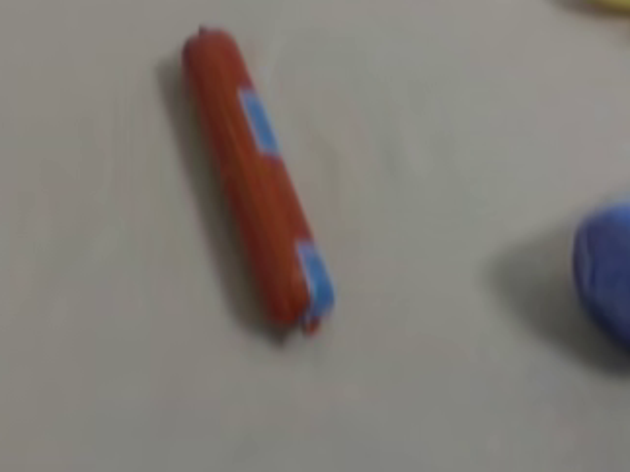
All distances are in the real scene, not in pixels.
point (x=268, y=77) to point (x=315, y=262) dist ... 13.1 cm
deeper object, point (x=387, y=145) vs point (x=26, y=340) ... point (x=387, y=145)
measured depth of point (x=488, y=127) ... 54.6 cm
point (x=242, y=137) depth from viewpoint ... 49.3 cm
distance from point (x=242, y=137) to point (x=387, y=145) ... 7.4 cm
depth at point (x=252, y=155) ... 48.7 cm
point (x=315, y=262) camera depth ... 45.8 cm
depth reading for point (x=268, y=77) ... 55.5 cm
